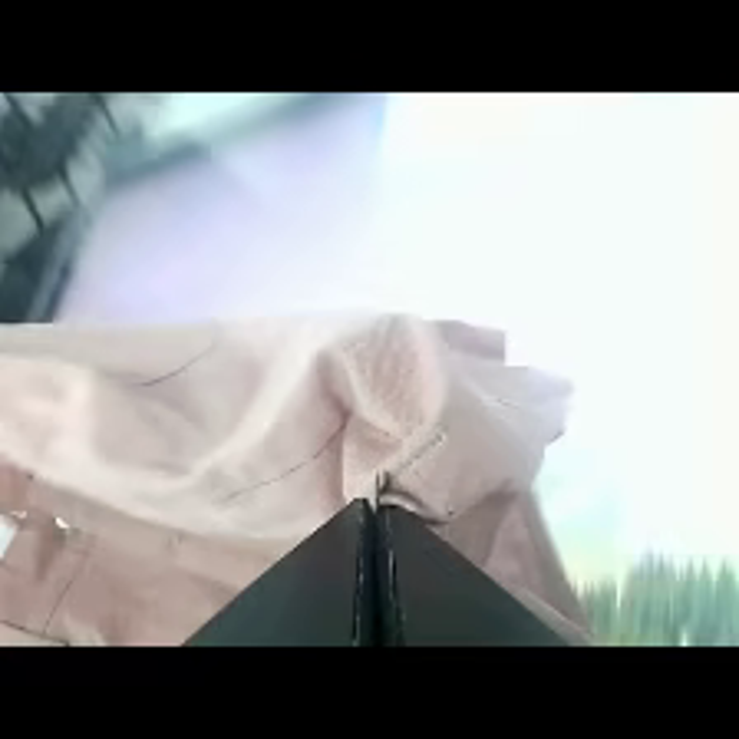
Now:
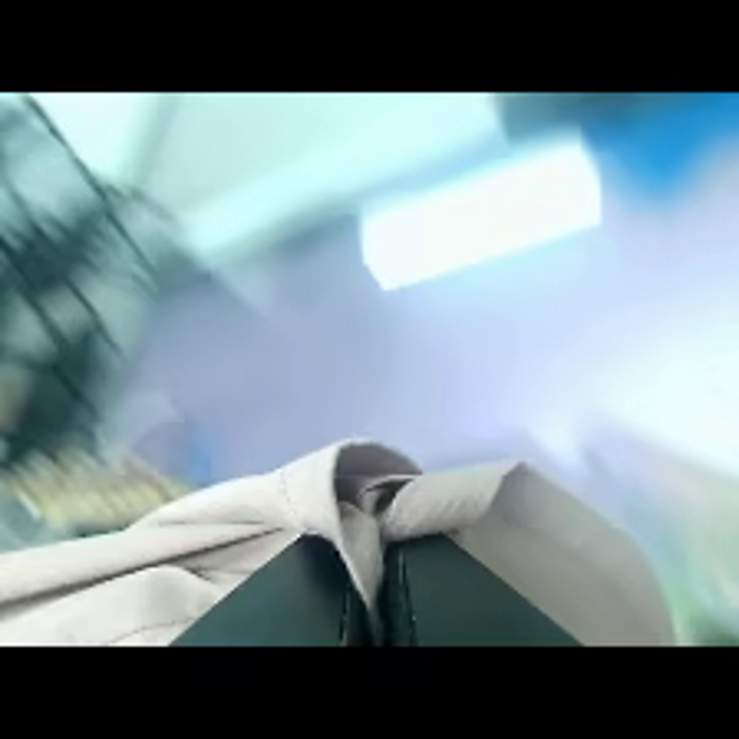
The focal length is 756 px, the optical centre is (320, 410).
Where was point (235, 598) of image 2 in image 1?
on the gripper
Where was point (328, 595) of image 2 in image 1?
on the gripper
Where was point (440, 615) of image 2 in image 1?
on the gripper
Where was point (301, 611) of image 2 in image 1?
on the gripper
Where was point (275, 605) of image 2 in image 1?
on the gripper
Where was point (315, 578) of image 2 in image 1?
on the gripper
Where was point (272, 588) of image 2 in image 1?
on the gripper
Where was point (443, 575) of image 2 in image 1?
on the gripper
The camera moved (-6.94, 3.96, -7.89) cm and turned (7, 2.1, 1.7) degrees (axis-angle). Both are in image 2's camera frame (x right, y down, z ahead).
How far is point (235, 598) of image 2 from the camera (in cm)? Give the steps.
Match in image 1: it moves with the camera, so can't triangulate
Depth by eye ≈ 11.1 cm
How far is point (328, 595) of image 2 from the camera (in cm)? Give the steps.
Match in image 1: it moves with the camera, so can't triangulate
Depth by eye ≈ 11.5 cm
